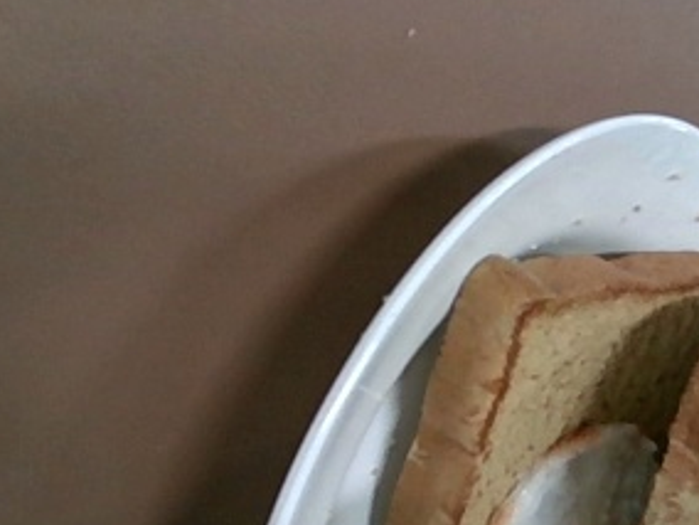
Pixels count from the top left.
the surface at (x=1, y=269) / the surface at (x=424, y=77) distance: 10 cm.
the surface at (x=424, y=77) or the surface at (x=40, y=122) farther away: The surface at (x=424, y=77).
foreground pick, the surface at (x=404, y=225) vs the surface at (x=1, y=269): The surface at (x=1, y=269).
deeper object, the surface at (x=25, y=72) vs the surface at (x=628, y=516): The surface at (x=628, y=516).
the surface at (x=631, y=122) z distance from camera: 21 cm.
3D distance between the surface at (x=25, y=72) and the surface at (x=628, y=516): 18 cm.
